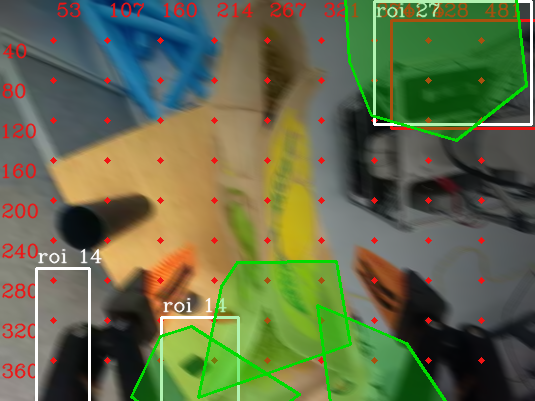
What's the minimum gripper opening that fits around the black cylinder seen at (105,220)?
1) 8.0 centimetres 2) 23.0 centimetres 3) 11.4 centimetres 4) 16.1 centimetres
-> 1) 8.0 centimetres
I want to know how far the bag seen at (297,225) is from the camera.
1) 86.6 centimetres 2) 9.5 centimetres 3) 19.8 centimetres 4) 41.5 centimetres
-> 4) 41.5 centimetres
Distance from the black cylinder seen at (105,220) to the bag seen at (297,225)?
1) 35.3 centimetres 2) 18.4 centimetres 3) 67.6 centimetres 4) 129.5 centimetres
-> 1) 35.3 centimetres
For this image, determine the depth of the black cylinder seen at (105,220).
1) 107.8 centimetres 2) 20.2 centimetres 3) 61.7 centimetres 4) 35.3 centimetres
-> 4) 35.3 centimetres
